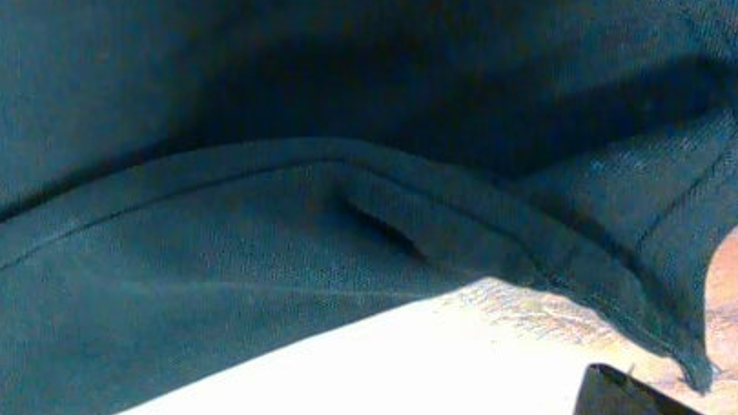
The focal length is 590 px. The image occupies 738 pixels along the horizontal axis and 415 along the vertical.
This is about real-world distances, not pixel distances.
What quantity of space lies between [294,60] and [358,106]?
0.021m

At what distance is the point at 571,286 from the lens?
158 millimetres

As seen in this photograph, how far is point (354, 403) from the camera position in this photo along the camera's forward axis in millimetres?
167

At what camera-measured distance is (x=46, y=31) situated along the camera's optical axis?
0.500 feet

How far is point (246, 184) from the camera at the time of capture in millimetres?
155

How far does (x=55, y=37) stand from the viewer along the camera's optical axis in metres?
0.153

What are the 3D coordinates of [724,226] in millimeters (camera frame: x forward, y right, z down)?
(160, 87, 5)

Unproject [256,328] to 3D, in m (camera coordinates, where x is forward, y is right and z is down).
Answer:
(0.164, -0.032, 0.034)

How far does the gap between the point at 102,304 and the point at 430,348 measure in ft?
0.305

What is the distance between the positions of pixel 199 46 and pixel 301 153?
1.59 inches

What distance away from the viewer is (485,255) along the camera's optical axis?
156 mm

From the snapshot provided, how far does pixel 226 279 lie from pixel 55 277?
0.171ft

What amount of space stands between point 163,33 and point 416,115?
0.071 metres

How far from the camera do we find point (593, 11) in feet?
0.503

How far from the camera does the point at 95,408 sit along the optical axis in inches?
6.54

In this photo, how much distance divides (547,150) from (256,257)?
3.10 inches

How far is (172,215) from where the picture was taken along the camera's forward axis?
0.155m

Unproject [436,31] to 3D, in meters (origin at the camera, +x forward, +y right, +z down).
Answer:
(0.154, 0.017, -0.045)
